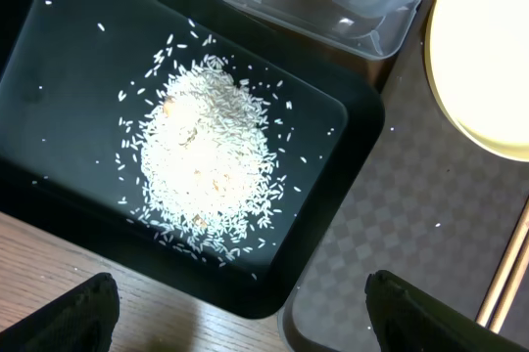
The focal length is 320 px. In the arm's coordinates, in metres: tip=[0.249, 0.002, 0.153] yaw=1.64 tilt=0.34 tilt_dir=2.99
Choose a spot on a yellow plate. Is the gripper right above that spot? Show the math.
Yellow plate: at (487, 37)
Going straight down, the gripper lands at: (223, 192)
Offset right in the image ≈ 0.205 m
Offset up in the image ≈ 0.125 m
Image right, in the arm's axes = (cos(yaw), sin(yaw)) = (cos(1.64), sin(1.64)) = (-0.069, 0.998)
Image up, in the arm's axes = (-sin(yaw), cos(yaw)) = (-0.998, -0.069)
Move = offset right · image right + offset up · image up = 0.205 · (-0.069, 0.998) + 0.125 · (-0.998, -0.069) = (-0.139, 0.196) m
New position = tip + move = (0.249, 0.002) + (-0.139, 0.196) = (0.110, 0.198) m
Length of the move = √((-0.139)² + 0.196²) = 0.240 m
Lined up (within 0.02 m)? 0.240 ≥ 0.02, so no
